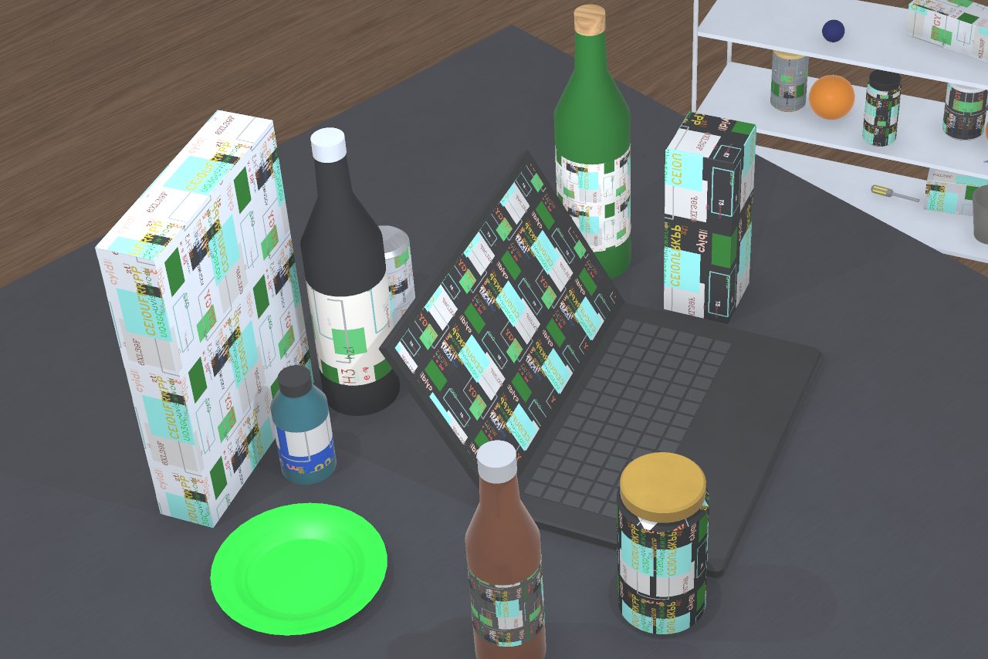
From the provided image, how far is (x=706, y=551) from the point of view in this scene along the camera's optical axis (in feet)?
4.96

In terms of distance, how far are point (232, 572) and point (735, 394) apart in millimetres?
506

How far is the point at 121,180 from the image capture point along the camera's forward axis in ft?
12.15

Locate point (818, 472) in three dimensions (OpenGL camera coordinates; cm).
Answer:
(29.9, -13.2, -168.6)

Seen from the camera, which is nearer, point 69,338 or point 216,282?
point 216,282

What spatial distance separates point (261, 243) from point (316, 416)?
0.17 metres

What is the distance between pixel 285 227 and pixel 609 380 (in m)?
0.35

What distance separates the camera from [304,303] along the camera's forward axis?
6.278ft

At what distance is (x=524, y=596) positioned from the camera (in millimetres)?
1463

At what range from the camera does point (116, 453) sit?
1.75 metres

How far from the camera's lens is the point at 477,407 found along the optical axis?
1658 mm

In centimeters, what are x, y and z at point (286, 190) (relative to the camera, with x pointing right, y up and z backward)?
(-23.5, 15.7, -206.9)

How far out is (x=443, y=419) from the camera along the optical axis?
1621 millimetres

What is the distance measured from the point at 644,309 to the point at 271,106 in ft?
7.11

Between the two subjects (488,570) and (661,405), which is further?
(661,405)

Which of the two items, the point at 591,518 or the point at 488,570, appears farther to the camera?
the point at 591,518

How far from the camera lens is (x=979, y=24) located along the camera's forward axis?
315.9cm

